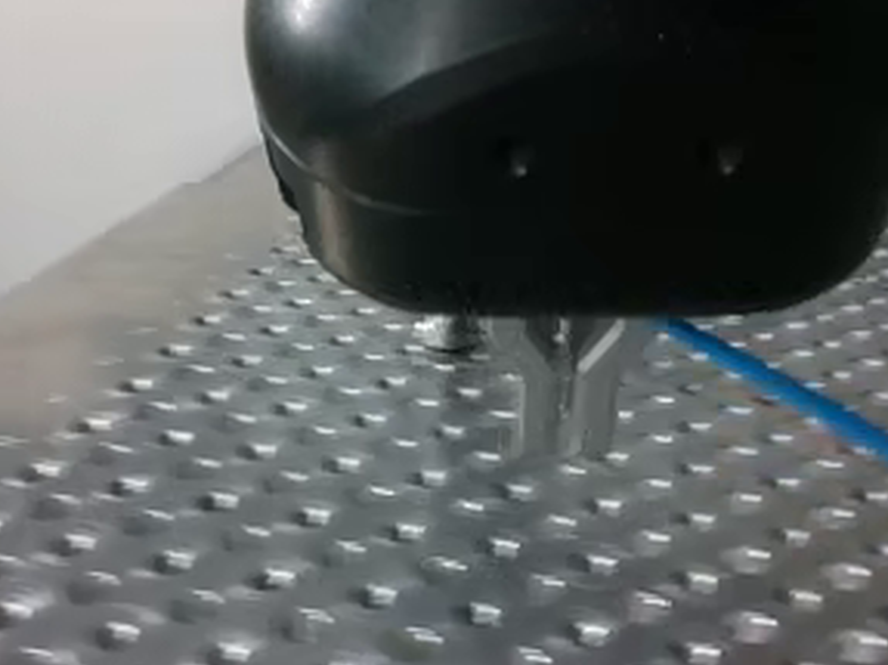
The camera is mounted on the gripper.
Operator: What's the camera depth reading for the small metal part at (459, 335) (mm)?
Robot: 266 mm
